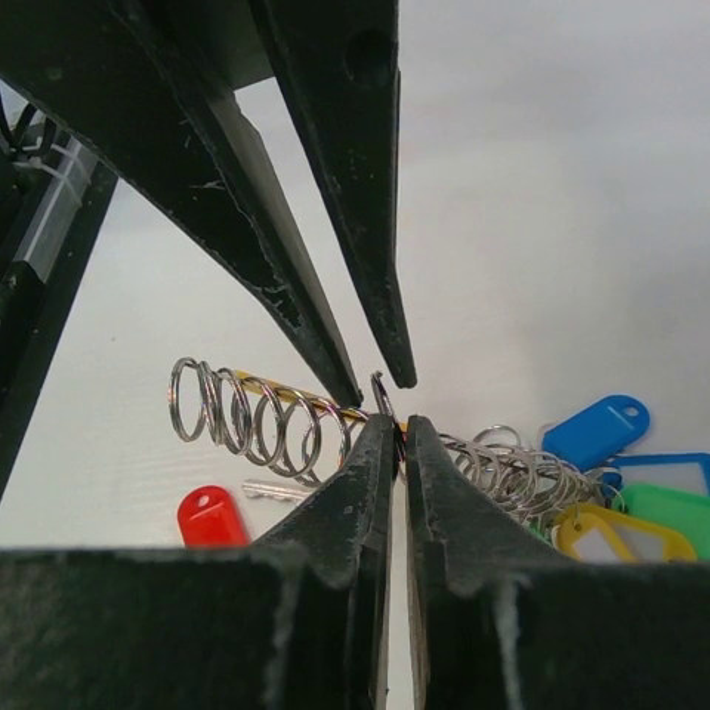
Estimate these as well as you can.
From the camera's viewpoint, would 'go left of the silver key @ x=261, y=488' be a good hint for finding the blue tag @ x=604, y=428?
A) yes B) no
B) no
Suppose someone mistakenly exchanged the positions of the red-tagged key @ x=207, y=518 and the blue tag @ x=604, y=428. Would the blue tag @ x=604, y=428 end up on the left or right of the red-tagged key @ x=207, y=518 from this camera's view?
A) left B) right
A) left
